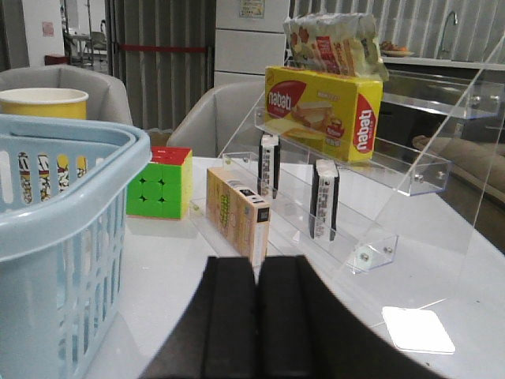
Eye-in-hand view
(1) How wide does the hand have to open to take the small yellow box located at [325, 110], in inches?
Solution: About 3.6 in.
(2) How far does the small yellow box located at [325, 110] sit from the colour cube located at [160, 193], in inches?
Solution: Estimated: 11.0 in.
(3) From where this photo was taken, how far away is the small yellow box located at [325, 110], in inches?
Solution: 18.3 in or so.
